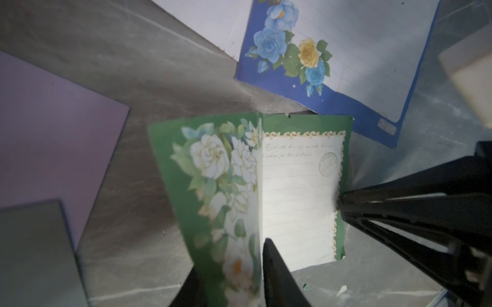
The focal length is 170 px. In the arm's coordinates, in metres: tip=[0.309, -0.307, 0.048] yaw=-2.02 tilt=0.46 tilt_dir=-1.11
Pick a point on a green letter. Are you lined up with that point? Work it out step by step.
Green letter: pixel (298, 191)
Spot straight below the gripper: (240, 247)
Error right in the image: about 0.059 m
Error up in the image: about 0.014 m
Image right, in the arm's axes = (cos(yaw), sin(yaw)) = (cos(-2.02), sin(-2.02)) = (-0.434, -0.901)
Image up, in the arm's axes = (-sin(yaw), cos(yaw)) = (0.901, -0.434)
Move = error right * image right + error up * image up = 0.059 * (-0.434, -0.901) + 0.014 * (0.901, -0.434) = (-0.013, -0.059) m
Goal = tip + move = (0.309, -0.307) + (-0.013, -0.059) = (0.296, -0.366) m
Length of the move = sqrt((-0.013)^2 + (-0.059)^2) = 0.060 m
Lined up (within 0.02 m)? 0.060 >= 0.02, so no
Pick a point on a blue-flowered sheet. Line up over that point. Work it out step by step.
Blue-flowered sheet: pixel (359, 66)
Spot straight below the gripper: (240, 247)
Error right in the image: about 0.112 m
Error up in the image: about 0.108 m
Image right, in the arm's axes = (cos(yaw), sin(yaw)) = (cos(-2.02), sin(-2.02)) = (-0.434, -0.901)
Image up, in the arm's axes = (-sin(yaw), cos(yaw)) = (0.901, -0.434)
Move = error right * image right + error up * image up = 0.112 * (-0.434, -0.901) + 0.108 * (0.901, -0.434) = (0.049, -0.148) m
Goal = tip + move = (0.309, -0.307) + (0.049, -0.148) = (0.358, -0.455) m
Length of the move = sqrt(0.049^2 + (-0.148)^2) = 0.156 m
Lined up already (within 0.02 m)? 0.156 >= 0.02, so no
